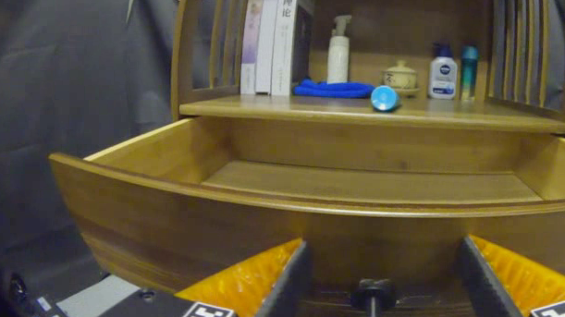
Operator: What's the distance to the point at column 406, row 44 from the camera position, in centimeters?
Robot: roughly 56.7 centimeters
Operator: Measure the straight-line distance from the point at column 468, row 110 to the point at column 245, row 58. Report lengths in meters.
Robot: roughly 0.405 meters
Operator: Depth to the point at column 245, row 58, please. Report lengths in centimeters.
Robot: roughly 53.0 centimeters
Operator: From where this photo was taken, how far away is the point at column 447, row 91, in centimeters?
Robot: roughly 54.3 centimeters
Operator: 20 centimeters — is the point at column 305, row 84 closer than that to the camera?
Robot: no
